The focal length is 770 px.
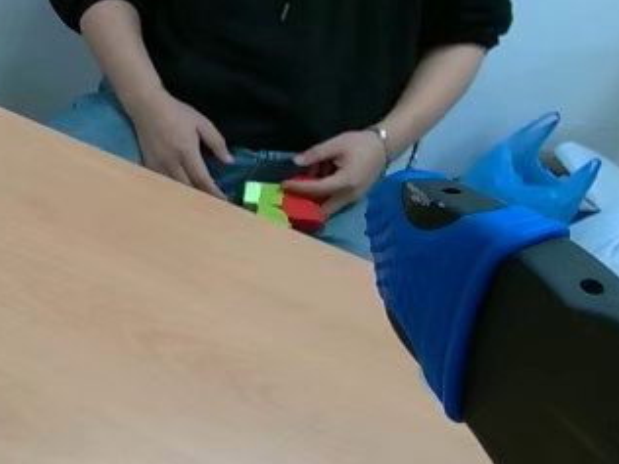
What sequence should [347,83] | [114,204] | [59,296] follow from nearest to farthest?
[59,296], [114,204], [347,83]

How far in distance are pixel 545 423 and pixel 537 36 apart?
188.8cm

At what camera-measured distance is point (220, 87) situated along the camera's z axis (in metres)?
0.929

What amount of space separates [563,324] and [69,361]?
46.6 centimetres

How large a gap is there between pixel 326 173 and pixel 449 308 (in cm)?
83.4

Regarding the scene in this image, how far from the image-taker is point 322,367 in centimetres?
59.7

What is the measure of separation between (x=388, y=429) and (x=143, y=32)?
0.622 m

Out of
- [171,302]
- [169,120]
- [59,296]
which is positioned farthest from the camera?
[169,120]

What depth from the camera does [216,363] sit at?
1.833 feet

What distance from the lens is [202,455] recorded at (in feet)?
1.645

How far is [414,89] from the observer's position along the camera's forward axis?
3.278 feet

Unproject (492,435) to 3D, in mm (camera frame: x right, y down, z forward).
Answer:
(24, 27, 107)

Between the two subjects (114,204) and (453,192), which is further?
(114,204)

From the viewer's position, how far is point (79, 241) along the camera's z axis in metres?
0.587

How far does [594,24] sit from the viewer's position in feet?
6.203

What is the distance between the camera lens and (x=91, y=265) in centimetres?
57.5

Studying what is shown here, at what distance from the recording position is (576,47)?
1.932 m

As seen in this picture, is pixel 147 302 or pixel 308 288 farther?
pixel 308 288

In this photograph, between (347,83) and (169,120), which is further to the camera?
(347,83)

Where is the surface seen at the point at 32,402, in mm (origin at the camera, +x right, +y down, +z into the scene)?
(-176, 108, 475)

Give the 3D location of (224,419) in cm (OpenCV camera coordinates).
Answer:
(-5.9, 12.7, 52.7)

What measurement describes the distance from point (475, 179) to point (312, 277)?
49.83 inches

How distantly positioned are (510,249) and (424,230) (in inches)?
0.73
